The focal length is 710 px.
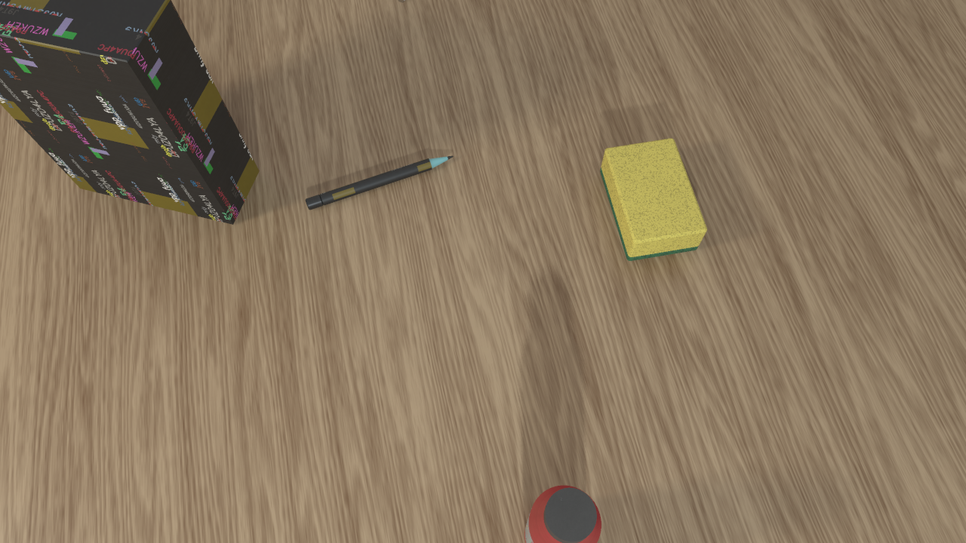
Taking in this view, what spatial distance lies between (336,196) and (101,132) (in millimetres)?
191

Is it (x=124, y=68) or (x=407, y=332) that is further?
(x=407, y=332)

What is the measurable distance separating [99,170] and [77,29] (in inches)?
6.85

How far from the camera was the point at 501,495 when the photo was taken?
529 mm

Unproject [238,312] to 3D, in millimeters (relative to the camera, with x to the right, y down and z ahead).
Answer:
(-206, 35, 598)

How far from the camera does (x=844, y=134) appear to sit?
672 mm

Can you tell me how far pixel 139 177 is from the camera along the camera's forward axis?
23.62 inches

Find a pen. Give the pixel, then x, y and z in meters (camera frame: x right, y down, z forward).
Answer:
[373, 182], at (-0.099, -0.080, 0.643)

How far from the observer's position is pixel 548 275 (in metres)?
0.610

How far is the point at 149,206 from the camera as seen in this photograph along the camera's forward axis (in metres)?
0.647

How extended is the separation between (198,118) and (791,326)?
502 millimetres

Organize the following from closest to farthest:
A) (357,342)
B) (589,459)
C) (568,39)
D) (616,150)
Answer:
1. (589,459)
2. (357,342)
3. (616,150)
4. (568,39)

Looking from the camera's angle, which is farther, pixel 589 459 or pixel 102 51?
pixel 589 459

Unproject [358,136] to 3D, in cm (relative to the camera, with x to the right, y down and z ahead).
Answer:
(-11.9, -12.9, 67.8)

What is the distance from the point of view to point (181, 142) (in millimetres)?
530

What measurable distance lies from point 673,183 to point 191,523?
1.534 feet

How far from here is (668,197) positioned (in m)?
0.603

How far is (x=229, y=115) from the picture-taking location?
23.10 inches
